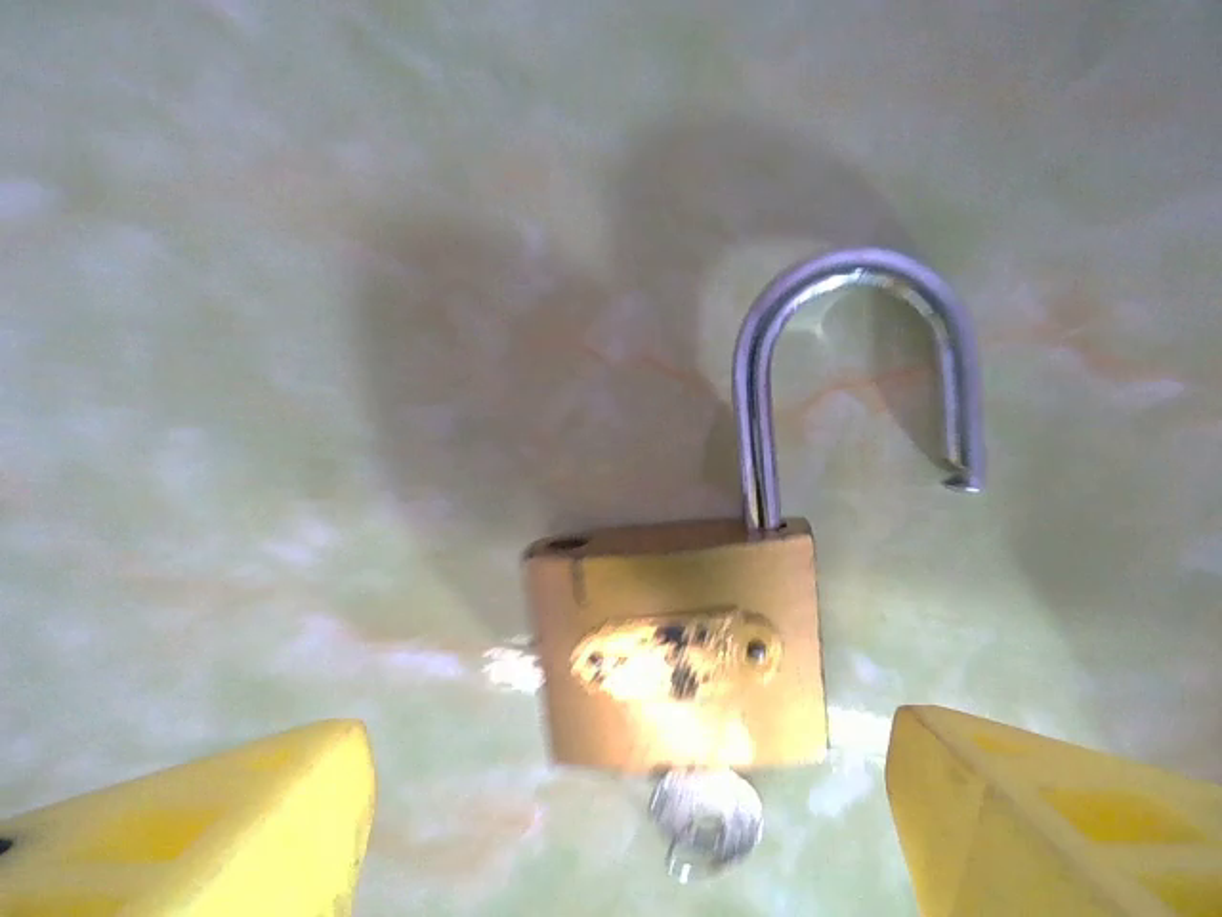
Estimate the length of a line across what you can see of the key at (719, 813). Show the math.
Physical size ≈ 2.0 cm
Edge pixels: (662, 832), (760, 800)
Size in pixels = √((760 - 662)² + (832 - 800)²) = 103 px
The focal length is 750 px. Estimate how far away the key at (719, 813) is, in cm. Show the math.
Distance from the camera = focal length × physical size / size in pixels = 750 × 2.0 / 103 = 14.6 cm
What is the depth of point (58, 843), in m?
0.065
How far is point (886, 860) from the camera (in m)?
0.138
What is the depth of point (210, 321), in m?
0.141
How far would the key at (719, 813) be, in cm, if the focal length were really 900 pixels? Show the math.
Distance from the camera = focal length × physical size / size in pixels = 900 × 2.0 / 103 = 17.5 cm
